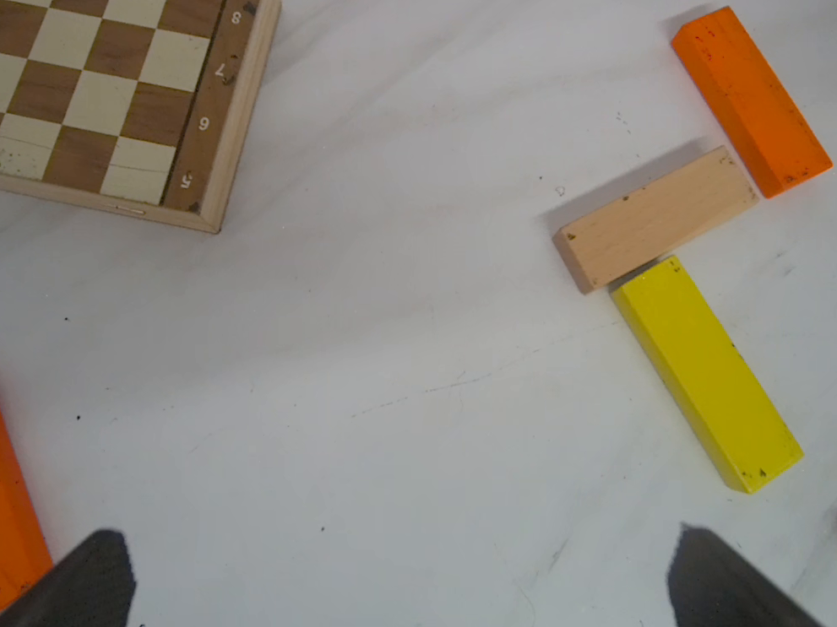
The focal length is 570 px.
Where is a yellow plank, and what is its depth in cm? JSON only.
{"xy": [746, 437], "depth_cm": 22.8}
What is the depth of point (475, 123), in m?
0.280
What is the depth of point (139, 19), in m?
0.257
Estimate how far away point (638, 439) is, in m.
0.241
